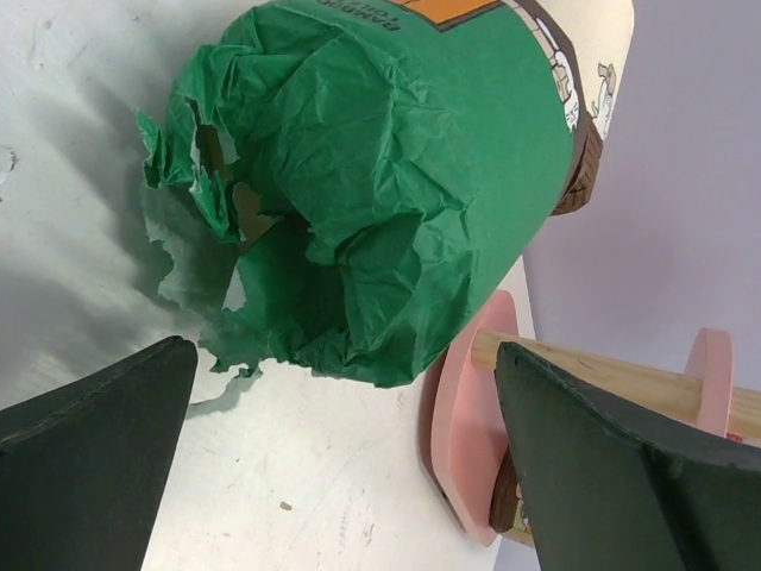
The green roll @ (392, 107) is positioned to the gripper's right.
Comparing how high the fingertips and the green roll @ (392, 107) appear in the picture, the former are lower.
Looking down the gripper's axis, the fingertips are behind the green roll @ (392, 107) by 3.0 cm.
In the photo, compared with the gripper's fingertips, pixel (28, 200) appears higher.
